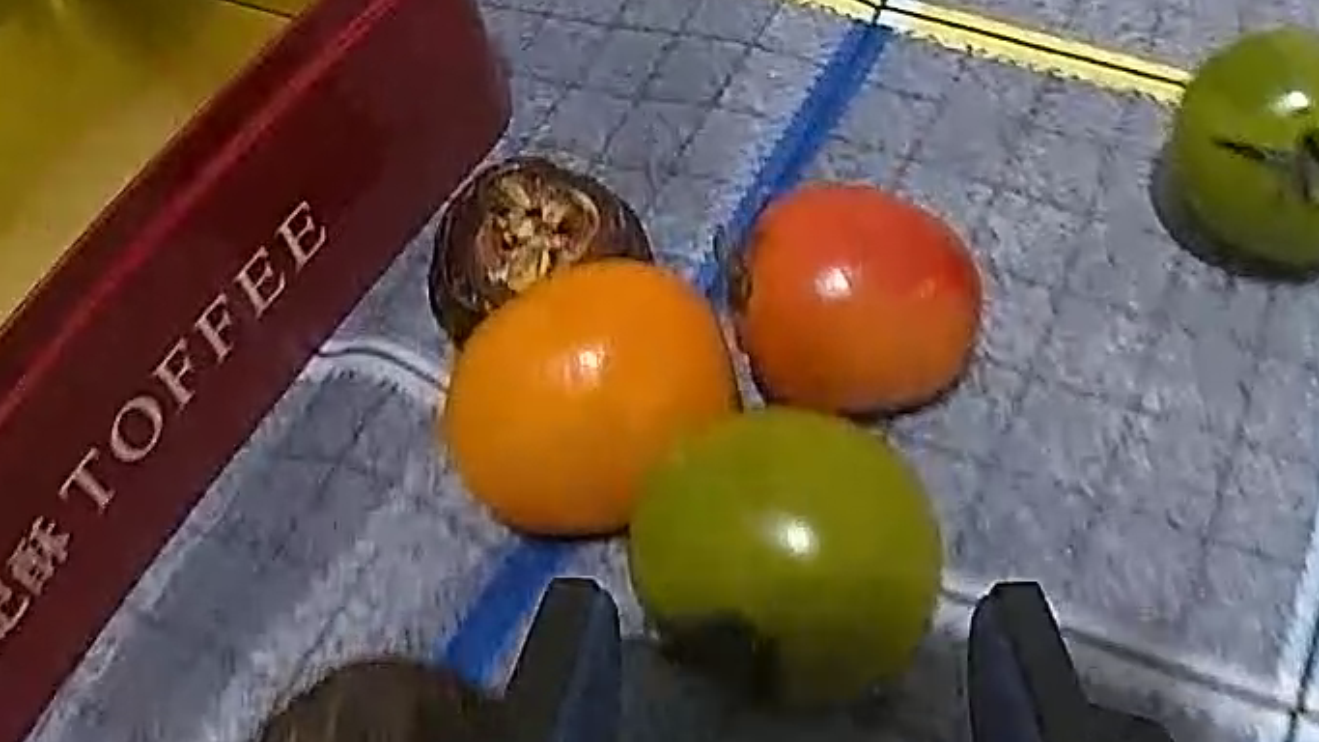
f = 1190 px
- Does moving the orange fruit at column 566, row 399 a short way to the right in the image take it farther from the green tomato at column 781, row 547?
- No
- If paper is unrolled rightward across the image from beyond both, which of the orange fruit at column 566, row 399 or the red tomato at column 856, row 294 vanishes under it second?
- The red tomato
